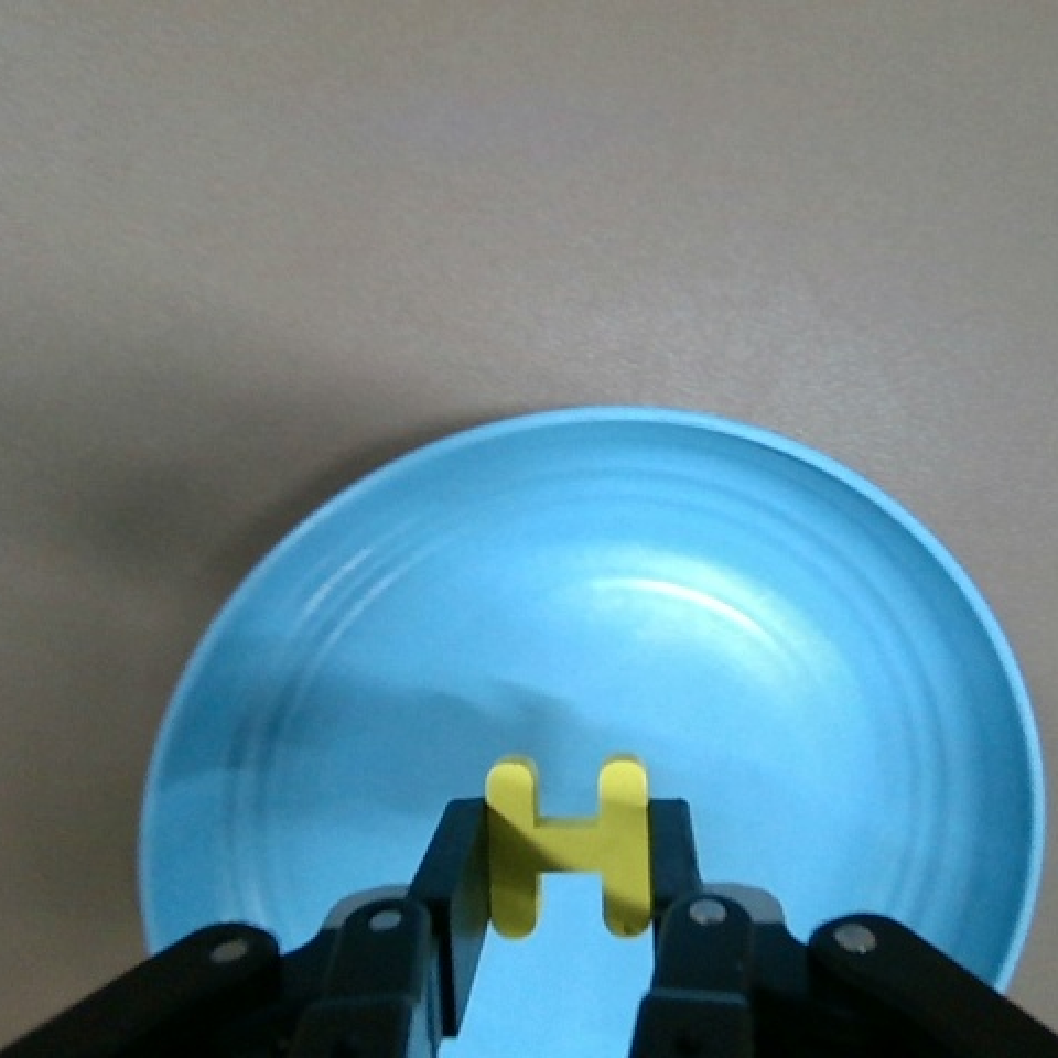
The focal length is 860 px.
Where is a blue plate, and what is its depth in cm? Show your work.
Position in the image: (567, 589)
Edges: (188, 669), (1027, 706)
Apparent span = √((1027 - 188)² + (706 - 669)²) = 840 px
Physical span ≈ 17.9 cm
Depth = focal length · physical span / apparent span = 860 · 17.9 / 840 = 18.3 cm
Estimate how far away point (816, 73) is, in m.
0.193
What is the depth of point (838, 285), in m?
0.199
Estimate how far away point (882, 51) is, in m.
0.194
